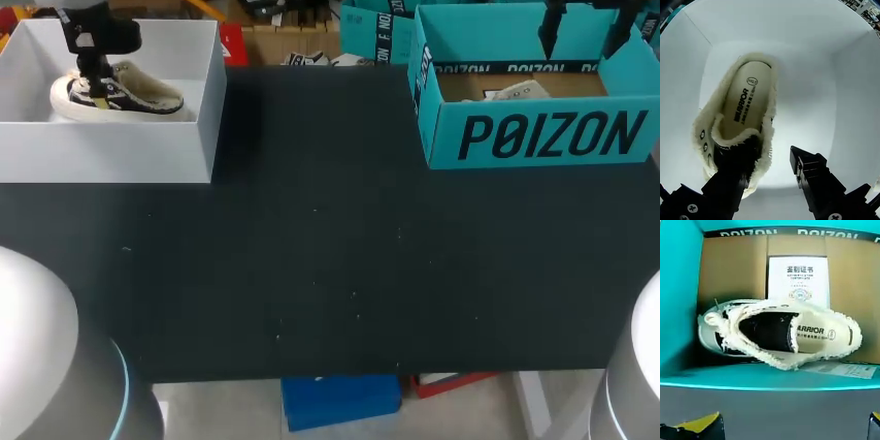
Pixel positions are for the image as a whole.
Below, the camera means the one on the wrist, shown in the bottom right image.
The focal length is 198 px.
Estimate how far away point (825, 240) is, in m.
0.34
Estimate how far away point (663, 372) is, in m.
0.23
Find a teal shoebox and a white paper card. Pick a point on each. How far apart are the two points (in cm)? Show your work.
Teal shoebox: at (665, 293), depth ≈ 23.4 cm
White paper card: at (799, 279), depth ≈ 34.7 cm
Difference across the image ≈ 20.2 cm
Depth difference = 34.7 − 23.4 = 11.3 cm
Straight-line distance = √(difference across the image² + depth difference²) = √(20.2² + 11.3²) = 23.1 cm
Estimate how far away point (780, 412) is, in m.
0.35
